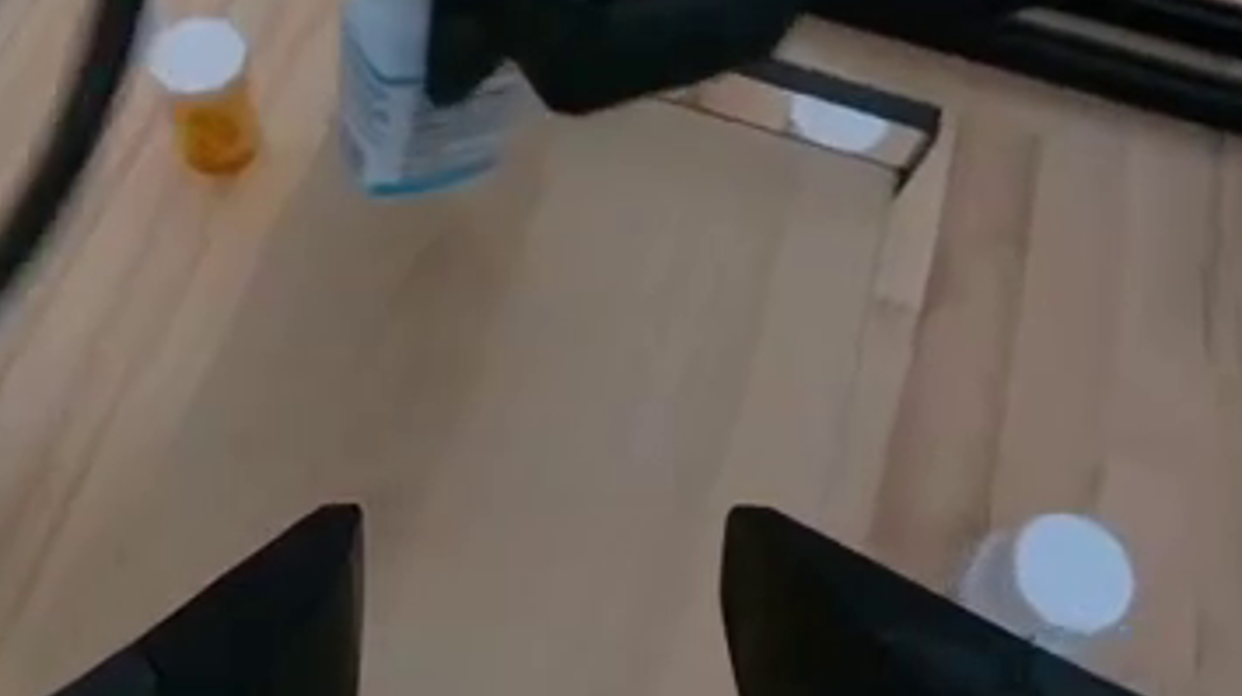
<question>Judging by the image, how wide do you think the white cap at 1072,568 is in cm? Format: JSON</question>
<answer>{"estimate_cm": 4.1}</answer>
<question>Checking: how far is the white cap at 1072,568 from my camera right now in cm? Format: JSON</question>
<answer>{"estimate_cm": 40.0}</answer>
